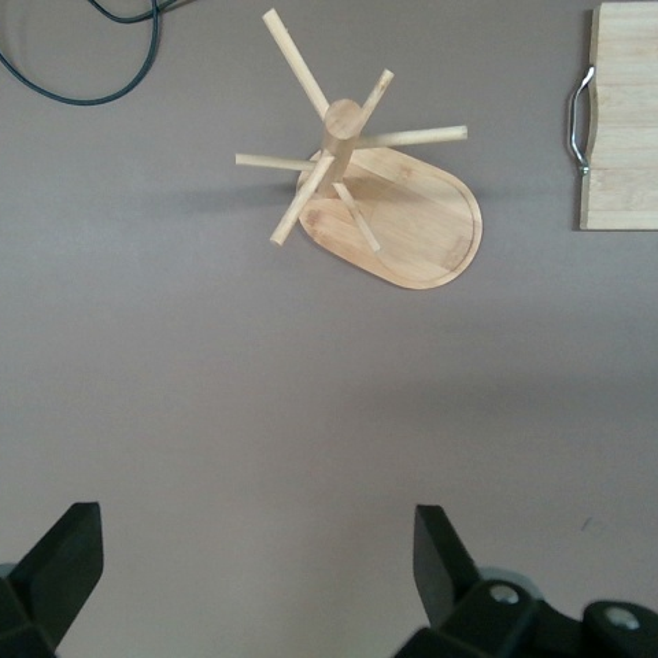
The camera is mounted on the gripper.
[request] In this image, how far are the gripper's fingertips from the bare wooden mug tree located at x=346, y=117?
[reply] About 256 mm.
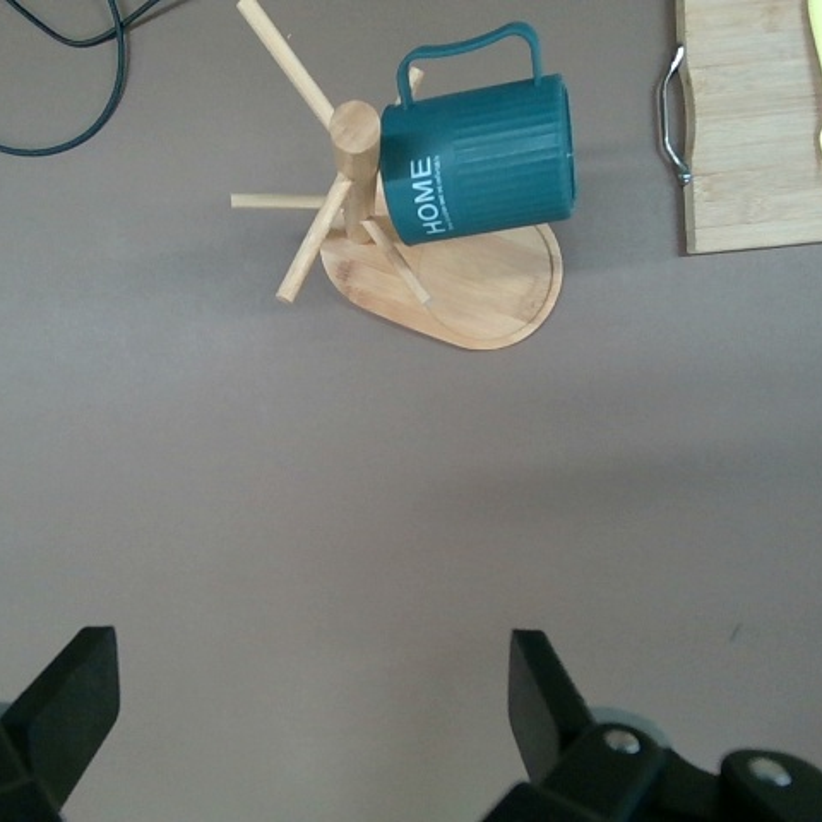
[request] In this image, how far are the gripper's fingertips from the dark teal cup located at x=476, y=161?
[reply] About 278 mm.
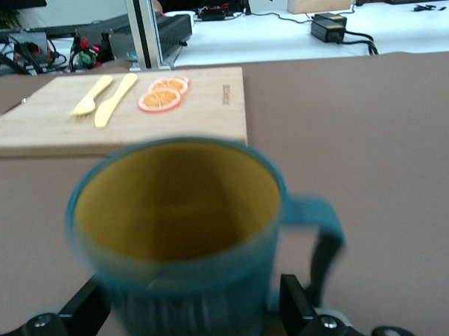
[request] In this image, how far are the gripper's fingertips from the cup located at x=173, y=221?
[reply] About 44 mm.
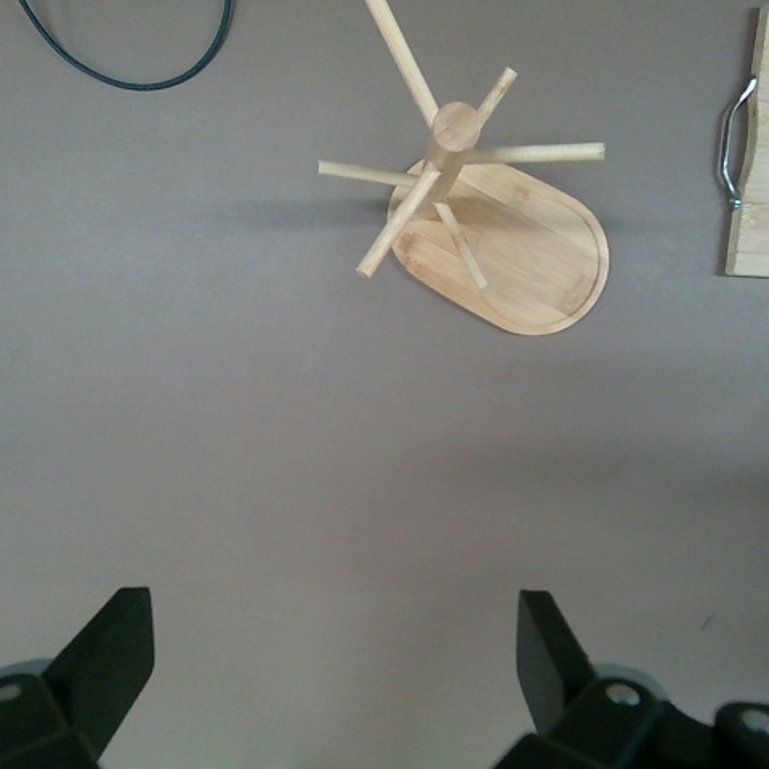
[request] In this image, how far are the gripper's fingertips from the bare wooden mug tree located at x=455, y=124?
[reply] About 247 mm.
